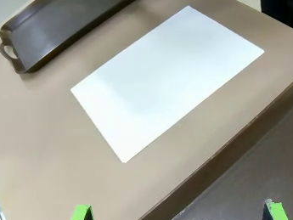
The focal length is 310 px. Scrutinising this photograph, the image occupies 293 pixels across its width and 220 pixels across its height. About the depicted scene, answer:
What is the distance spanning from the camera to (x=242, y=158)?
39.2 centimetres

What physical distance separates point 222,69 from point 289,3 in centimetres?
38.1

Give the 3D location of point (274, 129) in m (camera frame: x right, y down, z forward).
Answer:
(0.177, 0.027, 0.400)

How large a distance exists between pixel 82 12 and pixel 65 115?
0.31 m

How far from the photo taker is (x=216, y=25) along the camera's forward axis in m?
0.56

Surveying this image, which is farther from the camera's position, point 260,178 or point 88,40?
point 88,40

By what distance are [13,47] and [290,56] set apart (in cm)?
66.4

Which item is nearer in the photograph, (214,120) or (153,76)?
(214,120)

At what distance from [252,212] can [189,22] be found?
390mm

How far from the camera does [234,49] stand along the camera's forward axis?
1.682ft

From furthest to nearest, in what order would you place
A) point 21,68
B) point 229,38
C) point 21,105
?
point 21,68
point 21,105
point 229,38

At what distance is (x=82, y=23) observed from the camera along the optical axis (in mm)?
698

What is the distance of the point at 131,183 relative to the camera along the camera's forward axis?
0.43m

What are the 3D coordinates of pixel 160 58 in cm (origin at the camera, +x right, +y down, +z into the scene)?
(2.4, -9.3, 55.5)

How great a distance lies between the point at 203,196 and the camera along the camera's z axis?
14.98 inches

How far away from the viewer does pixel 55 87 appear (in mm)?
605

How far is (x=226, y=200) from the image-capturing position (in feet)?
1.21

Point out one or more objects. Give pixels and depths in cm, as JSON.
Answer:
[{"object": "tan table", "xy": [31, 125], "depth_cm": 56.7}]
